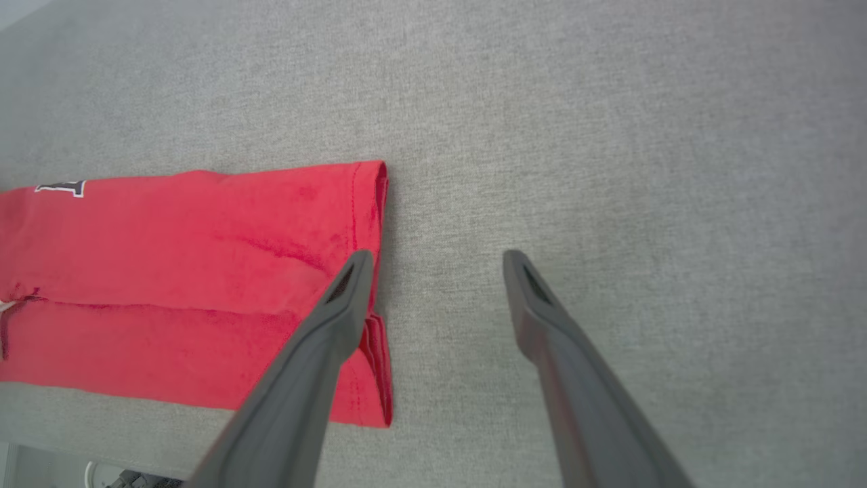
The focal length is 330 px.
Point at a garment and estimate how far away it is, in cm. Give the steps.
Pixel: (203, 272)
Edge pixels: (192, 171), (196, 406)
Size in pixels = √((196 - 192)² + (406 - 171)²) = 235 px
True size ≈ 14.3 cm
Distance = focal length · true size / size in pixels = 330 · 14.3 / 235 = 20.1 cm
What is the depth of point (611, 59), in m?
0.169
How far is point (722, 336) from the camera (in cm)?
14.3
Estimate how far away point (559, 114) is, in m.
0.170
